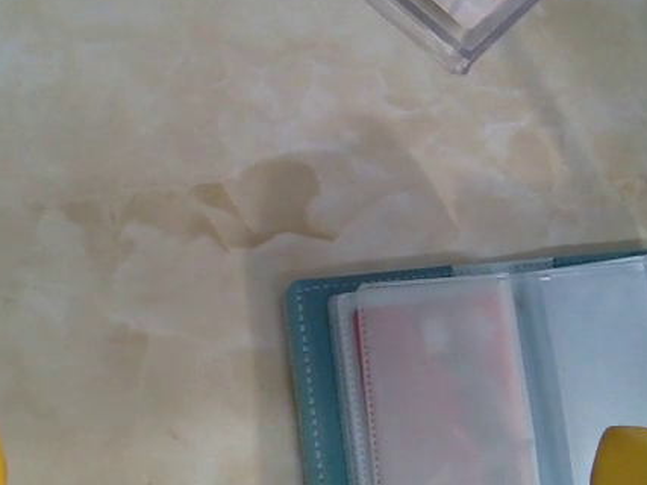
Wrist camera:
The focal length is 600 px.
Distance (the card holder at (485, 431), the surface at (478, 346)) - 1.0 inches.
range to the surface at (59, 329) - 6.0 inches.
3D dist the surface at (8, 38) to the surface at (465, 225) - 6.0 inches.
